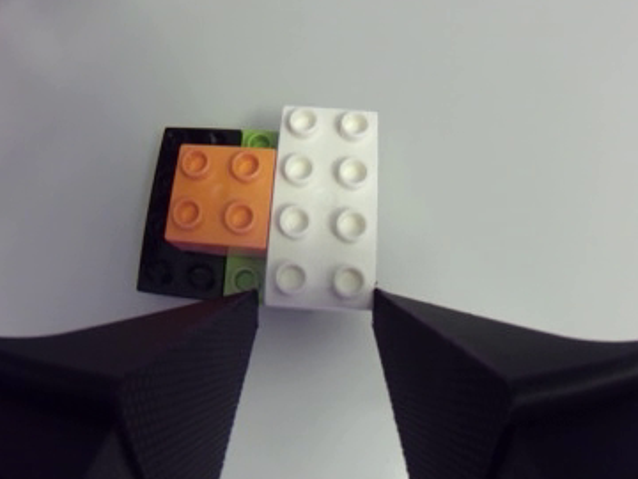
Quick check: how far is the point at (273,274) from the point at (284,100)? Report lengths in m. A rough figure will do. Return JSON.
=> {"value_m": 0.09}
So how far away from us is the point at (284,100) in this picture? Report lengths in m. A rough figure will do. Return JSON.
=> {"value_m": 0.17}
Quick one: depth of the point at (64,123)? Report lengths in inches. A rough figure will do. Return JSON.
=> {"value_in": 6}
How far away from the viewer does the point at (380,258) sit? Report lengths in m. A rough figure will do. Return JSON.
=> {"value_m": 0.15}
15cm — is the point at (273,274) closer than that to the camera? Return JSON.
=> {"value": true}
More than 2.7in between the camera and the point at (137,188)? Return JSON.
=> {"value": true}
